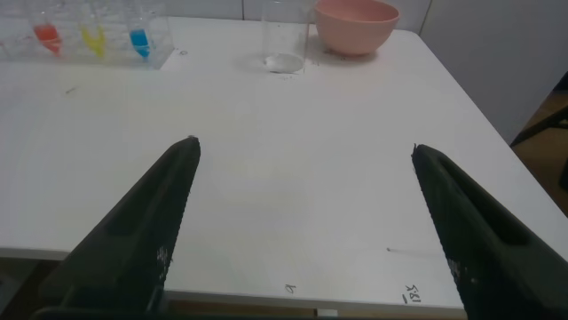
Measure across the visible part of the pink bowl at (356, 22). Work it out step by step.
Physical span ≈ 12.4 cm
Opposite edges: (317, 28), (393, 28)
Span in pixels = 393 - 317 = 76 px
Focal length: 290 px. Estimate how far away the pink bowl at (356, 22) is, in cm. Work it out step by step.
Depth = focal length * physical span / span in pixels = 290 * 12.4 / 76 = 47.3 cm
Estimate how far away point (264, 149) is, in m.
0.326
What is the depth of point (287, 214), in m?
0.263
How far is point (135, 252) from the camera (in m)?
0.071
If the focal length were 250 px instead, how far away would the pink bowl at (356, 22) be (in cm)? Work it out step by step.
Depth = focal length * physical span / span in pixels = 250 * 12.4 / 76 = 40.8 cm
